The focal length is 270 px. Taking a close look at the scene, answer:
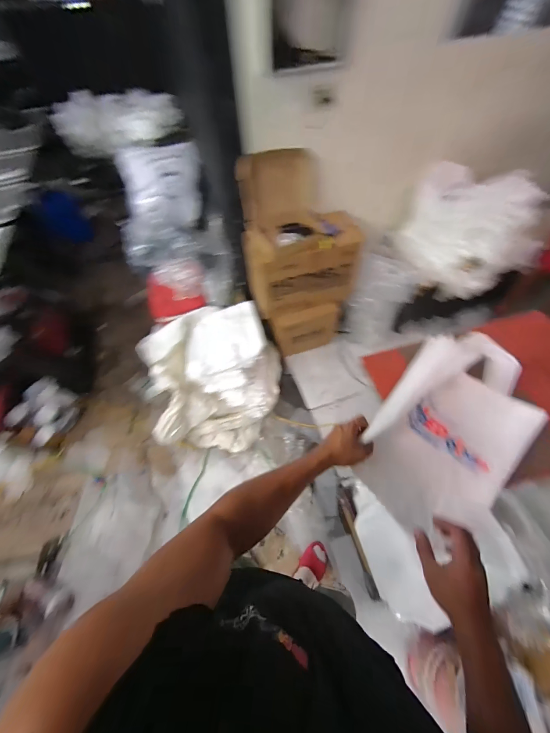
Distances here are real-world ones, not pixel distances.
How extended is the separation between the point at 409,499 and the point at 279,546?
98.9cm

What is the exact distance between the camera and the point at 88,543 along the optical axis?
1321 mm

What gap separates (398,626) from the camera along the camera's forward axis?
1096 mm

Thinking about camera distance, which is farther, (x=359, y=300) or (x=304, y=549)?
(x=359, y=300)

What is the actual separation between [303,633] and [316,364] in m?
1.220

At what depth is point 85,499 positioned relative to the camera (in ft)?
4.626

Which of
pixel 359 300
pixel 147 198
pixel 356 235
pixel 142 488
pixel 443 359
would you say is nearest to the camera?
pixel 443 359

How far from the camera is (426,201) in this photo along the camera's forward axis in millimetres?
1361

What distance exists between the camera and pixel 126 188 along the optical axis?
1.863 metres

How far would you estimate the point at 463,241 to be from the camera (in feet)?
4.259

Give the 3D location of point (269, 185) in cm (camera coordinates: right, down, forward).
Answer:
(-2.5, -77.0, 114.8)

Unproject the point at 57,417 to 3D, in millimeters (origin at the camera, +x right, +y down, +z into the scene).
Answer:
(-1253, 295, 1556)

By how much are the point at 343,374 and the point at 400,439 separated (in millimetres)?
1089

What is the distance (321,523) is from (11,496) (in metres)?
1.644

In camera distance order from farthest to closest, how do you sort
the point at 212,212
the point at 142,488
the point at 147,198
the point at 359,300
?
the point at 212,212 → the point at 147,198 → the point at 359,300 → the point at 142,488

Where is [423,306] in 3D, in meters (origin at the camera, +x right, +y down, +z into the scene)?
(0.892, -0.361, 1.615)

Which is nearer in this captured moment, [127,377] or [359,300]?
[359,300]

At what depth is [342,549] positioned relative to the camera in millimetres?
1248

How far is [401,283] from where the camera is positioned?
152.9 centimetres

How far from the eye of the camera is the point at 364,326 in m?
1.721

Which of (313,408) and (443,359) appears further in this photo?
(313,408)

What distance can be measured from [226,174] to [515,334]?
55.79 inches

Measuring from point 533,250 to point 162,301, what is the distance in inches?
79.37
